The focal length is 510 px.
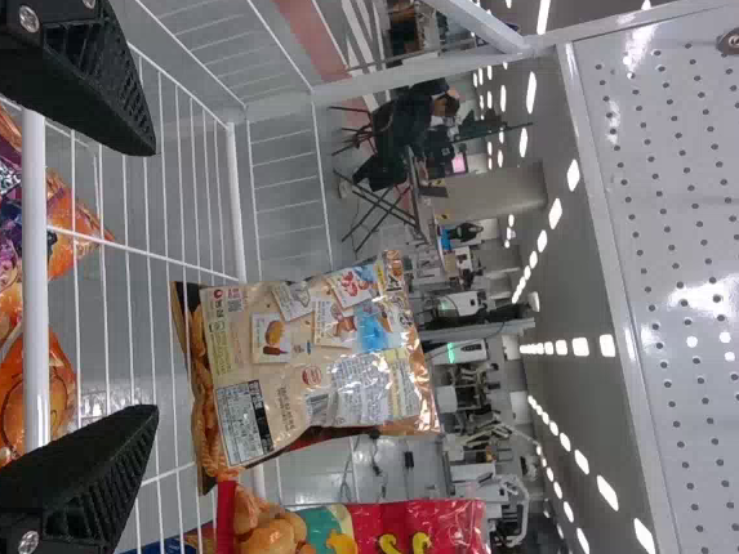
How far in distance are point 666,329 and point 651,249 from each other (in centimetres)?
6.8

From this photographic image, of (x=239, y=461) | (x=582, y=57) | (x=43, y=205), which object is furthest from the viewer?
(x=582, y=57)

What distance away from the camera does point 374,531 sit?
0.389 m

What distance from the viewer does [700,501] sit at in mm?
401

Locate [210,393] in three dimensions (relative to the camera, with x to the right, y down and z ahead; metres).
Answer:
(-0.123, 0.091, 0.390)

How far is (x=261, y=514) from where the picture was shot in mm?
396

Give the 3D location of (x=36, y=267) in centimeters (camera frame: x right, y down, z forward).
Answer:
(-18.1, -0.5, 27.1)

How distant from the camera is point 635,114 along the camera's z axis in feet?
1.489

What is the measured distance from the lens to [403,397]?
17.08 inches

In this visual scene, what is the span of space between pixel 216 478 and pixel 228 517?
36 mm

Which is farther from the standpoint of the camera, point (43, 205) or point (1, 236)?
point (1, 236)

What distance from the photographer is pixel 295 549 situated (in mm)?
385

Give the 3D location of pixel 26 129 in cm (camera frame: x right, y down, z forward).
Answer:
(-19.5, -8.4, 28.2)

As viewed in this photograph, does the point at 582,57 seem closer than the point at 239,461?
No

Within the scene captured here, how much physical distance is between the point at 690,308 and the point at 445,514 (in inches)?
10.34

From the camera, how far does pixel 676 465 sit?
409mm

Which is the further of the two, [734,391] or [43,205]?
[734,391]

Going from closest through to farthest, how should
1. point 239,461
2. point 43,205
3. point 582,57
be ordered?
point 43,205, point 239,461, point 582,57

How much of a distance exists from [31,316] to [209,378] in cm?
15.3

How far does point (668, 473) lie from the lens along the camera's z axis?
1.343ft

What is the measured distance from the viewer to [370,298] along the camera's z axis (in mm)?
443

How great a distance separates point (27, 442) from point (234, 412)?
0.150m

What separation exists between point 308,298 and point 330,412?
0.094 m
